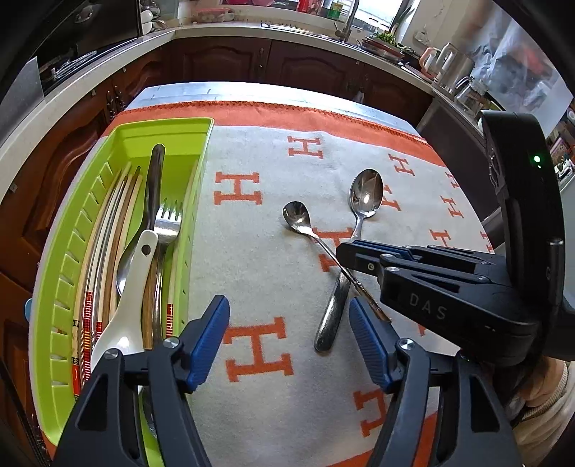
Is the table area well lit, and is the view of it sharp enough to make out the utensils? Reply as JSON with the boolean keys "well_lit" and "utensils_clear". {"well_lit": true, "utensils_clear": true}
i need the depth for the fork located at (168, 221)
Give it in centimetres. Digits only. 14.9
At what distance from the camera does the H-patterned cloth located at (251, 150) appear? Give it in centimetres. Digits only. 24.3
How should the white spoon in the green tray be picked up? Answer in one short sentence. Grip it gently by the handle and lift it clear of the other utensils so it doesn't get knocked.
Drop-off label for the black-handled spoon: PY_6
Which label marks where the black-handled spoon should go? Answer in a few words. PY_6
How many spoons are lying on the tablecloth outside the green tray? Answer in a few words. Two spoons
